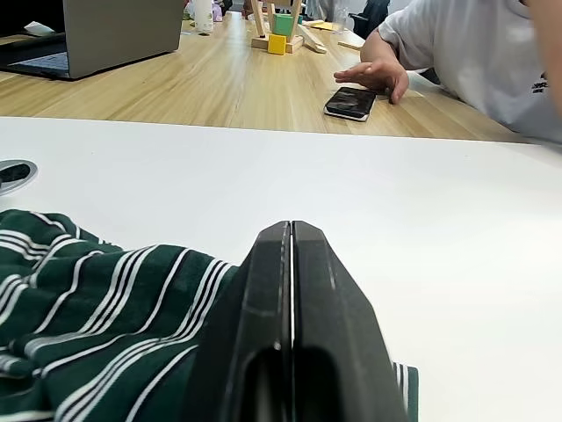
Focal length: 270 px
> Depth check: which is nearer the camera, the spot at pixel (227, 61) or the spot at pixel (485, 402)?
The spot at pixel (485, 402).
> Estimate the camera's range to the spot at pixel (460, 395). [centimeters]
Approximately 14.0 cm.
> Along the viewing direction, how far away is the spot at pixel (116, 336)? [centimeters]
Approximately 12.8 cm.
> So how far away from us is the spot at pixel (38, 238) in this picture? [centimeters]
Approximately 15.6 cm.
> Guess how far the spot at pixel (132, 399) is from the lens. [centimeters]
Approximately 10.6 cm.
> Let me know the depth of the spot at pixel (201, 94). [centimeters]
Approximately 43.7 cm.
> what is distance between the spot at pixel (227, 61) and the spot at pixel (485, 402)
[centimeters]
Approximately 71.0 cm.
